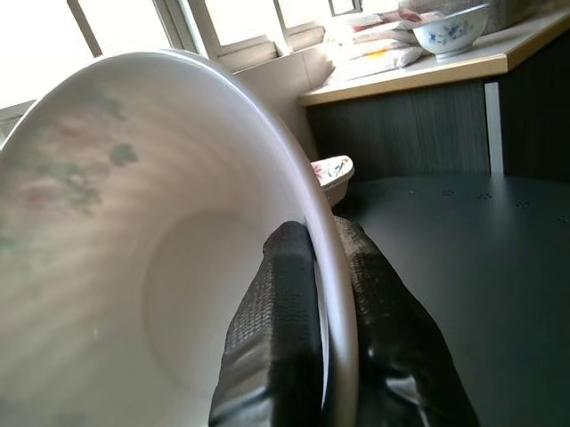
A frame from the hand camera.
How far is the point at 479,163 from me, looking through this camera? Approx. 53.8 cm
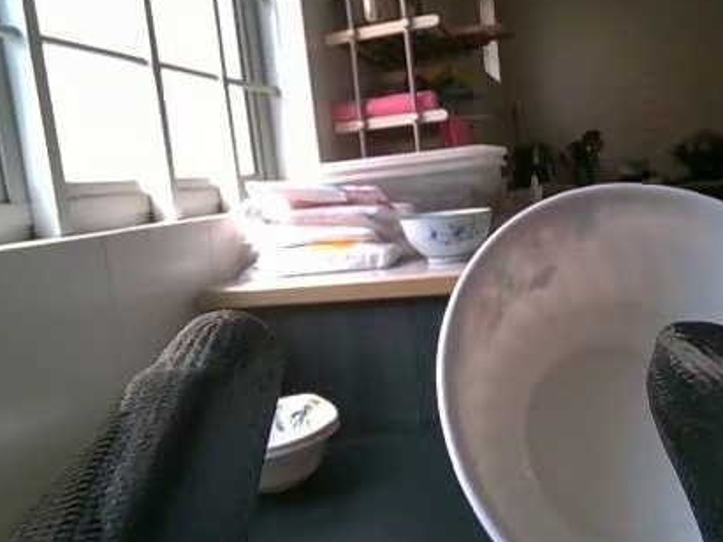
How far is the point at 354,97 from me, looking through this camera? Approx. 133.6 cm
